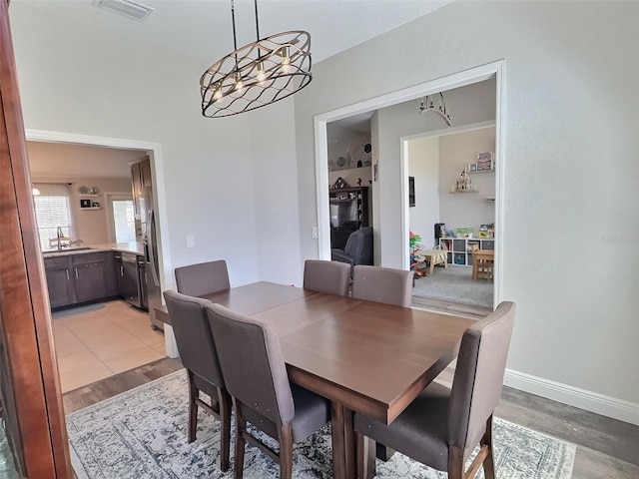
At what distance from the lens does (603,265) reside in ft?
6.96

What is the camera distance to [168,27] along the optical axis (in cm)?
274

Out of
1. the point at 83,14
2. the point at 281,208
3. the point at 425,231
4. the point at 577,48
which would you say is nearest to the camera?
the point at 577,48

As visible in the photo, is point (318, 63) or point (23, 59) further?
point (318, 63)

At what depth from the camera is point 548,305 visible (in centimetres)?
236

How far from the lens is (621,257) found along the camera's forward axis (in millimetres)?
2061

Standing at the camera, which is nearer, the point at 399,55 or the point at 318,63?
the point at 399,55

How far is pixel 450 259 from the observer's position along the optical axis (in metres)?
7.39

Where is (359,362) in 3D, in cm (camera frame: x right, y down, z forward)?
(17, 51, 140)

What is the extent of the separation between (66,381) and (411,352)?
3.00 meters

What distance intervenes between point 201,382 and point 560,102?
110 inches

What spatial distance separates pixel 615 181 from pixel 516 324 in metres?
1.13

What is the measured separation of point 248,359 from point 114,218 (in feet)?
29.5

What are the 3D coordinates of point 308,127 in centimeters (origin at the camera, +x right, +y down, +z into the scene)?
(-12, -122, 368)

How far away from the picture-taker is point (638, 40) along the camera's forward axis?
74.7 inches

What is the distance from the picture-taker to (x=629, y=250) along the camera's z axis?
2.03 metres

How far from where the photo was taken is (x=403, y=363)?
4.50 ft

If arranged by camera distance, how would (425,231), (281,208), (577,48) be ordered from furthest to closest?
(425,231) > (281,208) > (577,48)

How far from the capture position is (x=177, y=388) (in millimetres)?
2705

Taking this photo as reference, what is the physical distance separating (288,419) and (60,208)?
8973 mm

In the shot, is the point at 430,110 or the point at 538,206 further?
the point at 430,110

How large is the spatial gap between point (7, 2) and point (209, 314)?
1.21 m

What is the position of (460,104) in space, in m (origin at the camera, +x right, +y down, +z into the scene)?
(1.82, -1.74, 4.38)
